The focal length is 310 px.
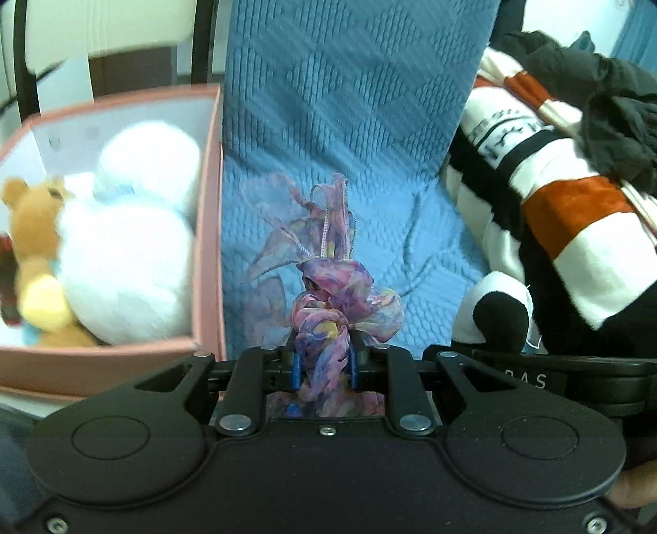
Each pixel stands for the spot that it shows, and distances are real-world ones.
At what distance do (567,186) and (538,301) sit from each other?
161 millimetres

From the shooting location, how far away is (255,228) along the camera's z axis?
0.354m

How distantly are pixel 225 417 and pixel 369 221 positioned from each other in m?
0.349

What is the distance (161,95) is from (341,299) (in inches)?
14.17

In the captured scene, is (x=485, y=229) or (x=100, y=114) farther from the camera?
(x=485, y=229)

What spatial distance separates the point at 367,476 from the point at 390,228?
0.364m

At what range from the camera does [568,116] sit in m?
0.385

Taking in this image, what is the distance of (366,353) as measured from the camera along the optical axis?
11.0 centimetres

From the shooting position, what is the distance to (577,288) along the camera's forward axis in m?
0.283

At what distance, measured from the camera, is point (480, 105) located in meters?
0.427

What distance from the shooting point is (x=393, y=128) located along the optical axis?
0.417 meters

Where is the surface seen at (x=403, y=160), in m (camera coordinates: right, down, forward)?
(0.117, -0.166, 0.448)

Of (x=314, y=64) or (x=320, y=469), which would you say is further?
(x=314, y=64)

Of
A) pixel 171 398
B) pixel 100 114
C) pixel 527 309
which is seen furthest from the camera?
pixel 100 114

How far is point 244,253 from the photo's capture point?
340 millimetres

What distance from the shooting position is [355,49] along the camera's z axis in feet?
1.058

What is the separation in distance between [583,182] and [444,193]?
23.2cm

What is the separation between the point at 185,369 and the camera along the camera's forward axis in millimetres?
87

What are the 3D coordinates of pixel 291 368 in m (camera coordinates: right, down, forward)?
(-0.013, 0.035, 0.102)

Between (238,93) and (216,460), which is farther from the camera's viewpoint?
(238,93)

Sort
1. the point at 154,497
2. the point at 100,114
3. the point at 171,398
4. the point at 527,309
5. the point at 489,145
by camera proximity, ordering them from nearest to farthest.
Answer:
the point at 154,497, the point at 171,398, the point at 527,309, the point at 100,114, the point at 489,145

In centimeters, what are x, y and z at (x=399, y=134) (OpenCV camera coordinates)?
(10.7, -20.0, 42.3)

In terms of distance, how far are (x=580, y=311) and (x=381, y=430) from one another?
1.223 ft
